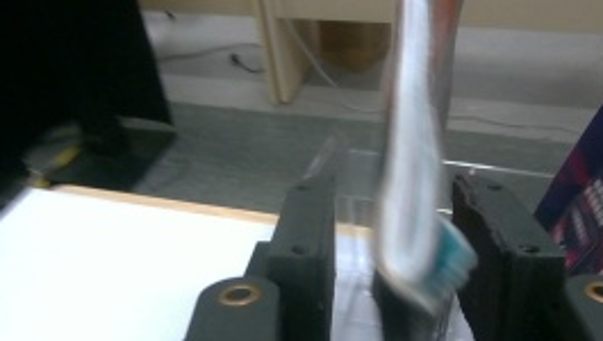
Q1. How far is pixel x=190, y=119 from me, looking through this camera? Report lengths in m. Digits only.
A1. 1.72

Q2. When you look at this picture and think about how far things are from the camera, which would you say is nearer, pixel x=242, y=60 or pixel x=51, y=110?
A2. pixel x=51, y=110

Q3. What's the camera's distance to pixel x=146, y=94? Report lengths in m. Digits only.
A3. 1.45

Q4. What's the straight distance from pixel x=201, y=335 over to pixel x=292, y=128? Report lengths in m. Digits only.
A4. 1.55

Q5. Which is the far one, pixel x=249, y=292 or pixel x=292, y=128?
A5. pixel x=292, y=128

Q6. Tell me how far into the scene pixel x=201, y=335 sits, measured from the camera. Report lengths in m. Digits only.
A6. 0.06

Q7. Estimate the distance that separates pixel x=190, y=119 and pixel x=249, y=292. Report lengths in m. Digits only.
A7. 1.70

